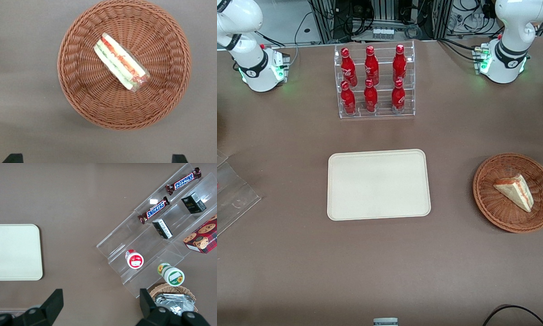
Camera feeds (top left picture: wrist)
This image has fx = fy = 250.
Planning a pinch grasp: is the sandwich @ (122, 62) narrower than the 2.8 cm finger gap?
=> no
Quick check: the basket @ (78, 80) wider than 60 cm?
=> no
What's the z-distance of the sandwich @ (122, 62) from the camera? Report lengths in centimeters.
=> 50.5
How far back from the lens is the basket @ (78, 80)? Report lengths in centimeters.
=> 59.4
